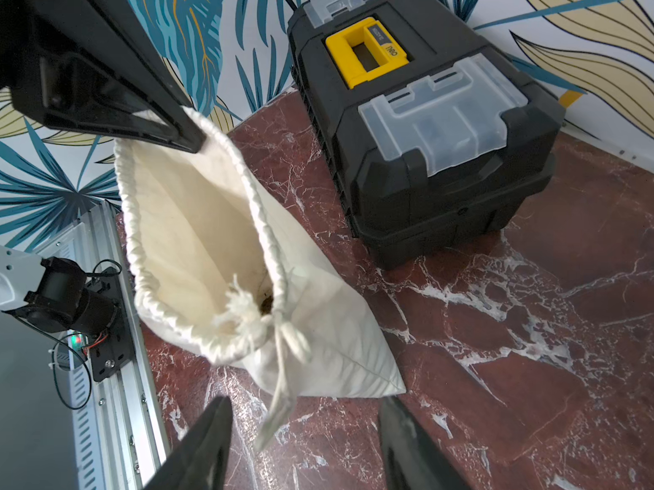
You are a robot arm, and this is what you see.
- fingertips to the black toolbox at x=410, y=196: 22.6 cm
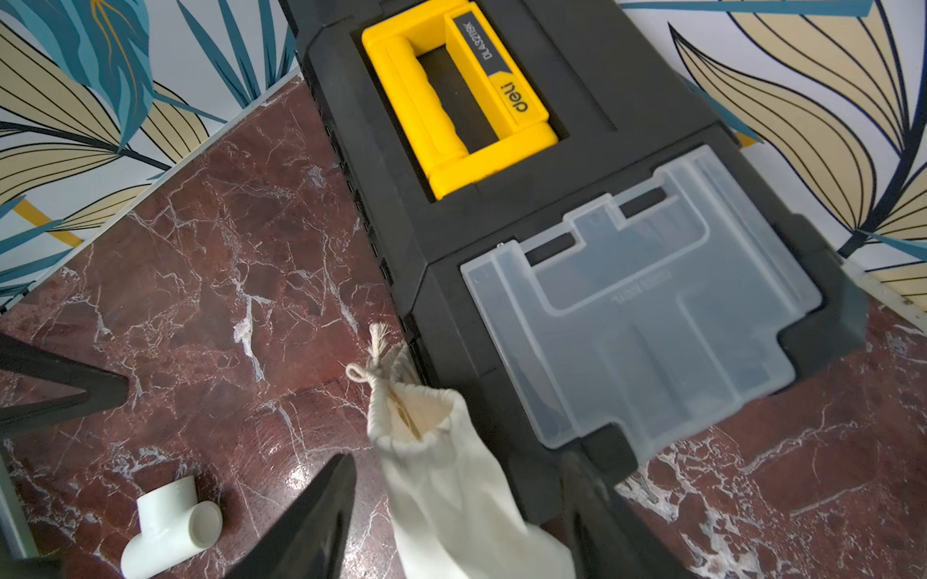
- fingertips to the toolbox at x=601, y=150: 14.7 cm
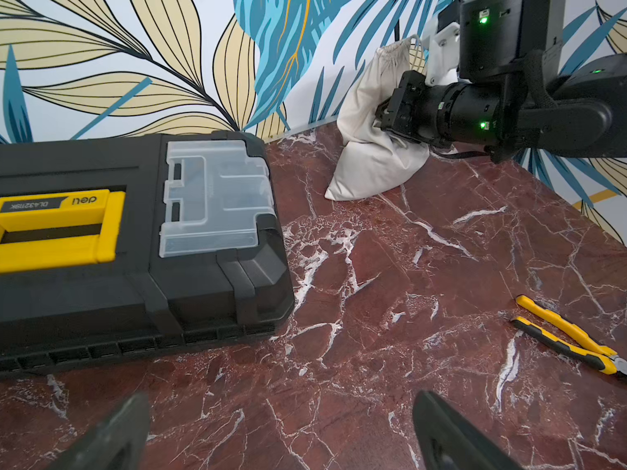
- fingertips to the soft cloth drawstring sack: 41.5 cm
